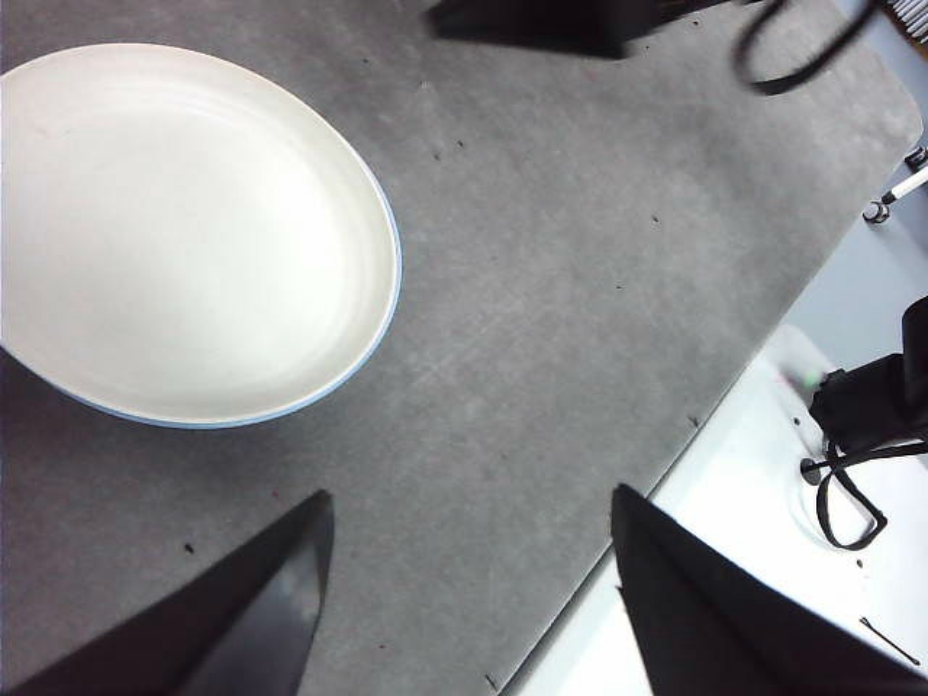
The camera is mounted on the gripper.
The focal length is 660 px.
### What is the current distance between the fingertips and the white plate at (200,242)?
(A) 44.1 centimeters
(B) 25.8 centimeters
B

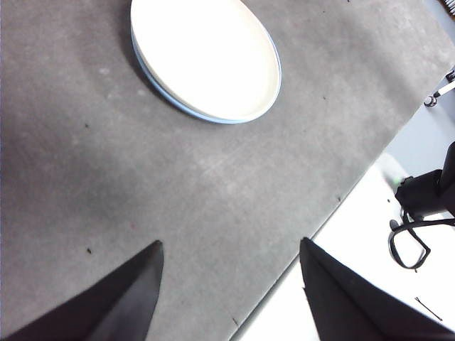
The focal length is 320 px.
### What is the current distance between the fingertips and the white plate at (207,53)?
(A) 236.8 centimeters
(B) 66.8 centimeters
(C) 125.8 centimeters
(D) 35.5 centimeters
D

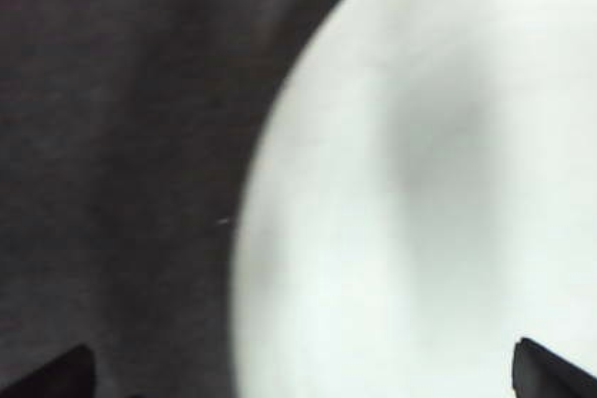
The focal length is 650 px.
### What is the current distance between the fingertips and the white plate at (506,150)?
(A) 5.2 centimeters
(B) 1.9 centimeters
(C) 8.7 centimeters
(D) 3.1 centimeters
C

